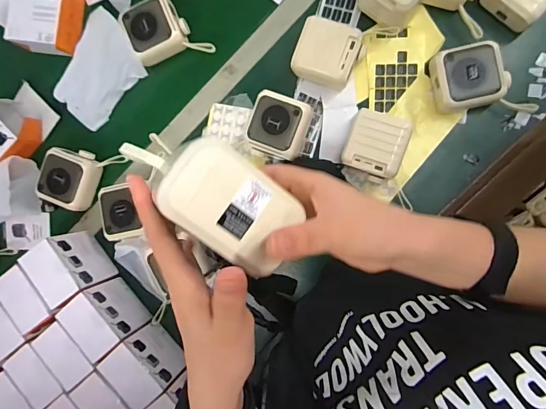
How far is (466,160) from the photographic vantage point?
626mm

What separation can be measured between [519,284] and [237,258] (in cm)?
26.9

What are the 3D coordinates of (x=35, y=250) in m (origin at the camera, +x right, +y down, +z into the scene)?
(-0.374, 0.073, 0.641)

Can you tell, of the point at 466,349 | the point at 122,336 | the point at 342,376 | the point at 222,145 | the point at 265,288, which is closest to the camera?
the point at 222,145

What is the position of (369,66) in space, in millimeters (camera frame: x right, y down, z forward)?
(158, -227, 648)

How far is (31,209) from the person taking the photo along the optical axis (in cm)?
76.0

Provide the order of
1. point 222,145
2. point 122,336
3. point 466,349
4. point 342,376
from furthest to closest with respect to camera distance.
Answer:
point 122,336, point 342,376, point 466,349, point 222,145

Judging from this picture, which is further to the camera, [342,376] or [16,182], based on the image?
[16,182]

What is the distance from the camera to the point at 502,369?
235mm

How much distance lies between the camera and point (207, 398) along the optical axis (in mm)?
272

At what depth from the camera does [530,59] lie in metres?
0.610

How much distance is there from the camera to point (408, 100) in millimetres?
638

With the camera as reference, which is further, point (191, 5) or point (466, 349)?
point (191, 5)

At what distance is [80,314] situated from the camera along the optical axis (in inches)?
24.69

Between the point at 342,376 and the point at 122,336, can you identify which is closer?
the point at 342,376

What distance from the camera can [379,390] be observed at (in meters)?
0.290

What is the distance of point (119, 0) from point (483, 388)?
2.548ft

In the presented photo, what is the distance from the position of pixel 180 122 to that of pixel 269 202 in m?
0.513

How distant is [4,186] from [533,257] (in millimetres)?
762

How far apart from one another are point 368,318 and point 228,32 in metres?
0.568

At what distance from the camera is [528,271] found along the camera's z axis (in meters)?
0.345

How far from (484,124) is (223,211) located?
55.2cm

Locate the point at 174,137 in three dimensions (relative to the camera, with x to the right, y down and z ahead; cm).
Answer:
(-17.3, -11.8, 70.6)
